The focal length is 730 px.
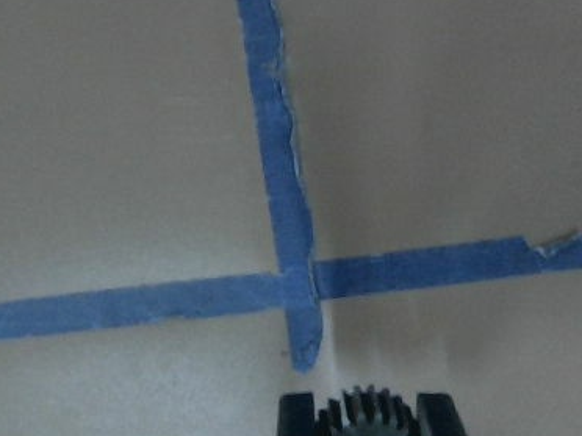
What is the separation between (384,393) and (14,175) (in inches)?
4.07

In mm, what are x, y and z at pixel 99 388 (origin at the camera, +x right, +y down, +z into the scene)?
(-49, 44, 191)

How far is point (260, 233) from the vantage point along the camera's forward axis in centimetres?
17.8

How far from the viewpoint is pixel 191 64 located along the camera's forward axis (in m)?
0.171

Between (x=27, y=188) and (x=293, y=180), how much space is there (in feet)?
0.216

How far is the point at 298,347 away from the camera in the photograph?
0.183 metres

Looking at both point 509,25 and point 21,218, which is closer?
point 509,25

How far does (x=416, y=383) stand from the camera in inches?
7.19

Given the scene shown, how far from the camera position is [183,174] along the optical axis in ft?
0.580

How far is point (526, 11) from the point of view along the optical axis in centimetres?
16.2

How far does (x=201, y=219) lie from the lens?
0.179 m

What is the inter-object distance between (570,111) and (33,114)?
0.127m

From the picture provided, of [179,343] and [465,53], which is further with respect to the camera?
[179,343]

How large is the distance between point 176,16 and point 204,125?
0.087ft

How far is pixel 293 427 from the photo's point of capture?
144 mm

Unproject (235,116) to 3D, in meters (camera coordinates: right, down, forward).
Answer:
(-0.013, -0.024, 0.173)

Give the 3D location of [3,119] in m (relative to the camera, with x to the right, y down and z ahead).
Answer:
(-0.070, -0.024, 0.178)

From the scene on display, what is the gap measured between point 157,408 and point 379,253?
0.070 m

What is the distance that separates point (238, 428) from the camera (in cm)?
19.0

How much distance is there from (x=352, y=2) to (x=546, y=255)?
0.075 metres
